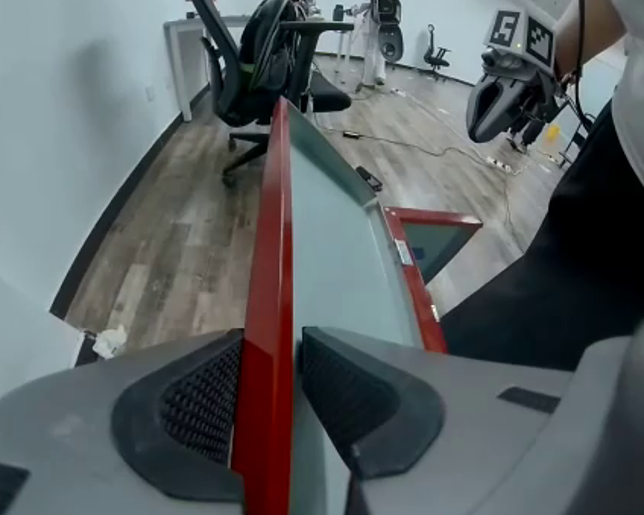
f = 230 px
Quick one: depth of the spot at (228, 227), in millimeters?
Approx. 896 millimeters.
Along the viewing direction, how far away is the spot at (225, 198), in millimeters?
Approx. 986 millimeters.
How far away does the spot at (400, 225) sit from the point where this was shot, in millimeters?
Approx. 305 millimeters.
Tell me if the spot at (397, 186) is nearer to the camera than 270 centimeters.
Yes.
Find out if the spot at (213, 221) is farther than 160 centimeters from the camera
No.
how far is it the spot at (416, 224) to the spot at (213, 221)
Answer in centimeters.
Approx. 82.8 centimeters.
